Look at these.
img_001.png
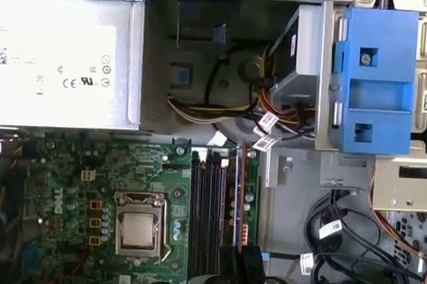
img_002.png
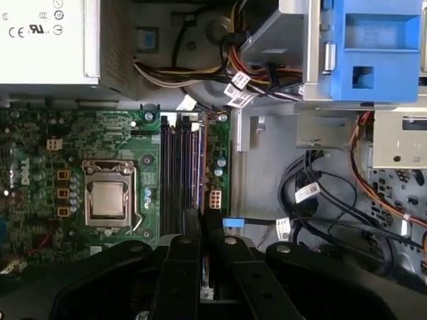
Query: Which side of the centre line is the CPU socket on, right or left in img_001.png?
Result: left
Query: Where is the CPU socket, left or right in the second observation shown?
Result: left
